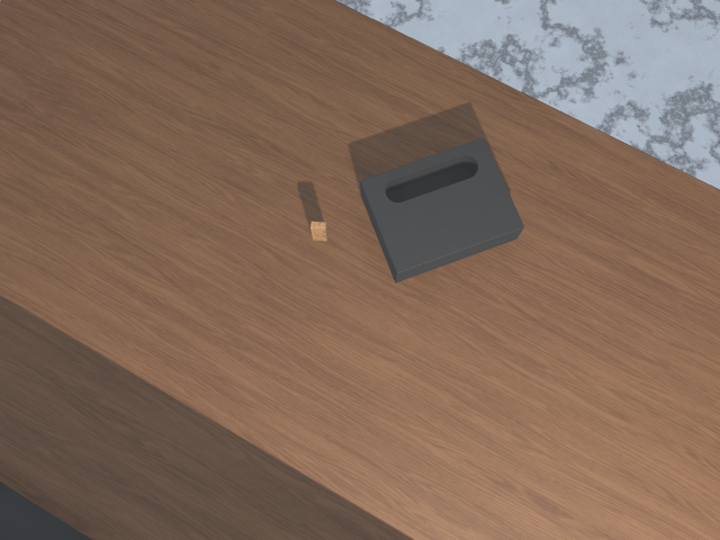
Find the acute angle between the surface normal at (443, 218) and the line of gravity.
0°

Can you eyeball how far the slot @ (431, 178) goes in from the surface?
5 cm

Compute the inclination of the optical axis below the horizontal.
75°

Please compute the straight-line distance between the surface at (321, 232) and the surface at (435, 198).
17 cm

